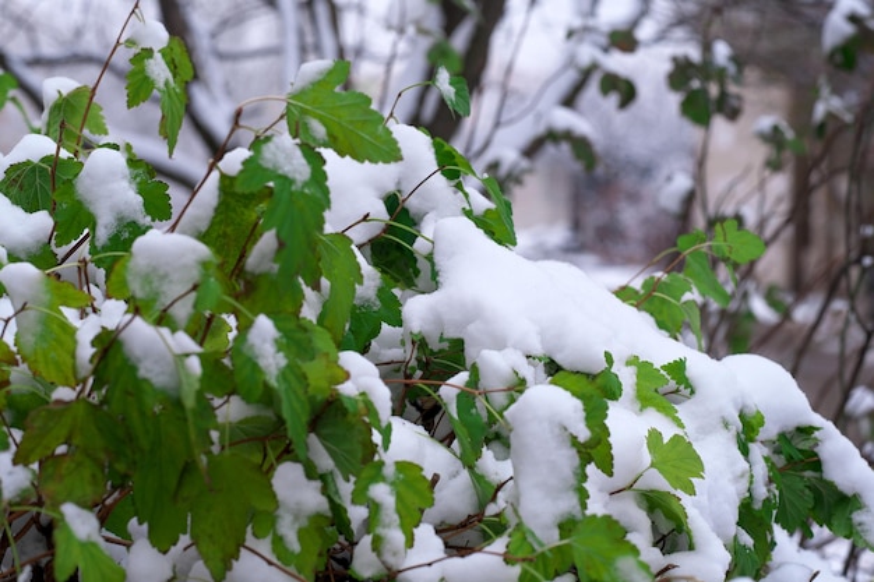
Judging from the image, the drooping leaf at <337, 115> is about 54 millimetres long.
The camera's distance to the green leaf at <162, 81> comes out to 677 millimetres.
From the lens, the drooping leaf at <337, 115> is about 605 millimetres away.
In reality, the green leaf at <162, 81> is 32 millimetres wide.
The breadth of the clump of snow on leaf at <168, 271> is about 35 millimetres.
